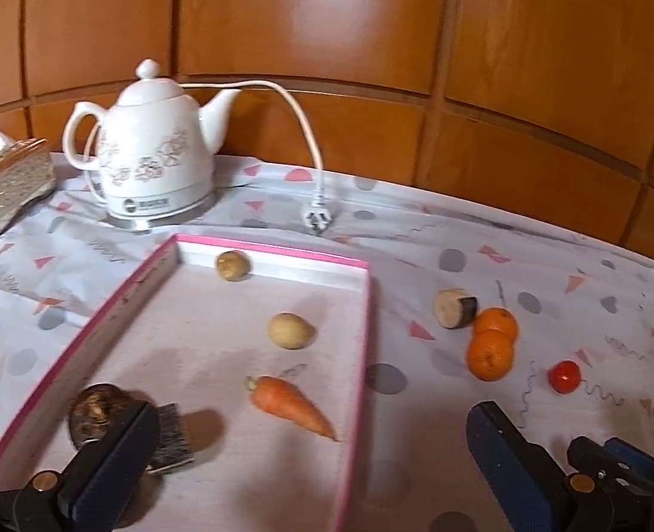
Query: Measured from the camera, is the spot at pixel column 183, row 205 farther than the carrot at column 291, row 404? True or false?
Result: true
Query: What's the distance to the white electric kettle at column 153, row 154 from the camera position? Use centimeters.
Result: 35.5
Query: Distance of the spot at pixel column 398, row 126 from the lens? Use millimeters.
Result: 476
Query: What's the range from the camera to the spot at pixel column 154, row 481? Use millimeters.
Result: 158
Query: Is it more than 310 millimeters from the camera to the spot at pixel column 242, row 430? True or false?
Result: false
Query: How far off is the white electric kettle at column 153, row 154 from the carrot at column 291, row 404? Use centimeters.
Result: 30.5
